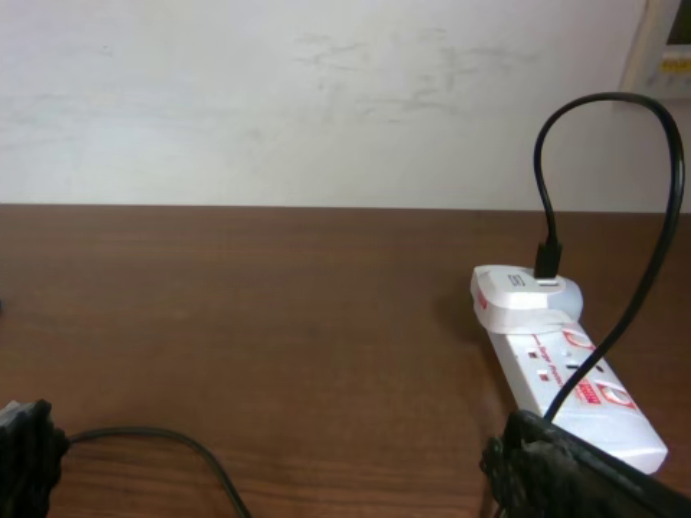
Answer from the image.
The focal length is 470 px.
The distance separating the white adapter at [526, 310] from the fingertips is 30 centimeters.
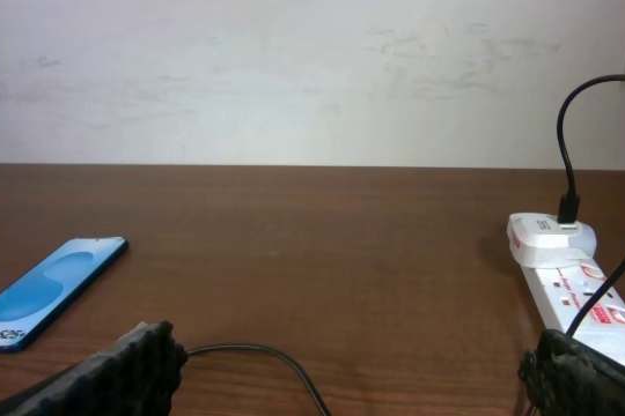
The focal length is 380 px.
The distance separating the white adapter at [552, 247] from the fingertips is 30 centimeters.
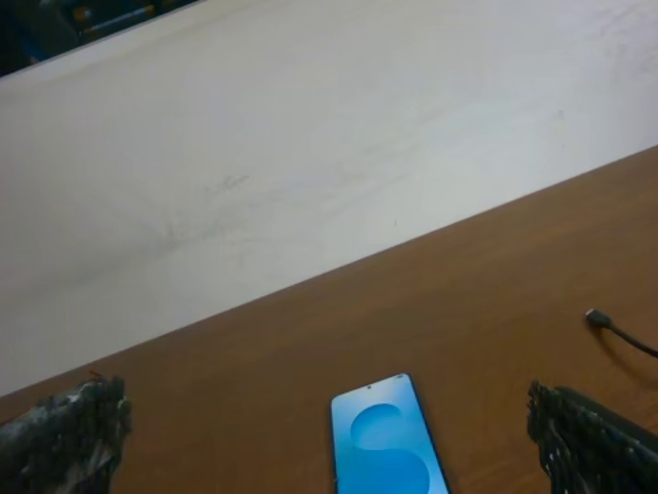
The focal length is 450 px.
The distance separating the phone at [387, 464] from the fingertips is 25 centimeters.
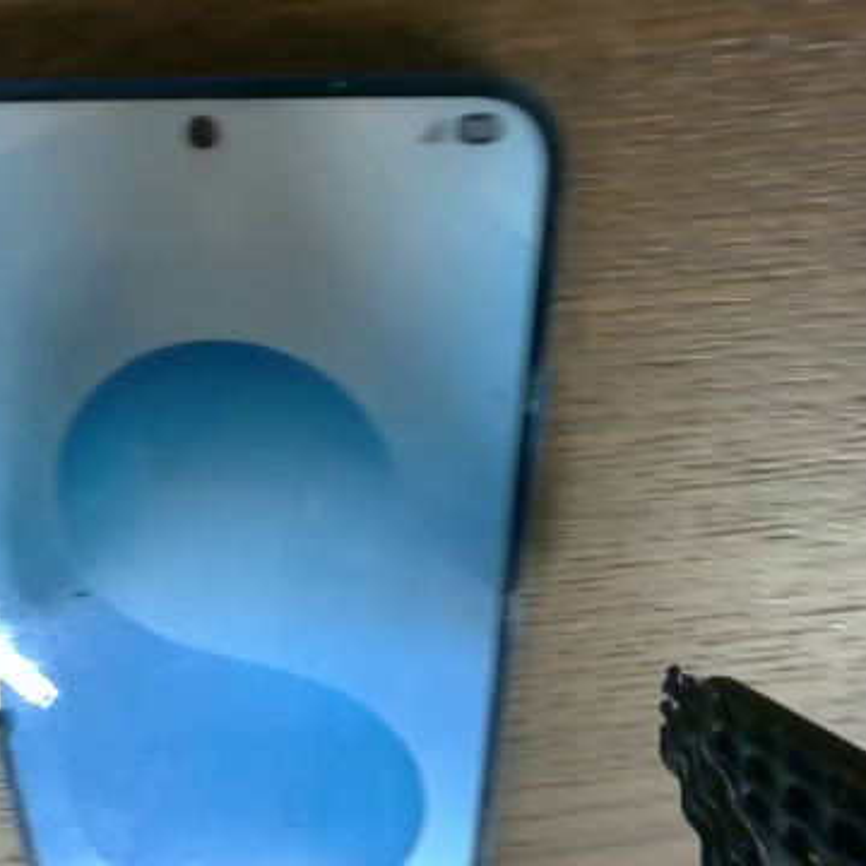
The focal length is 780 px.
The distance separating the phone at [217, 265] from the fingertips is 5 centimeters.
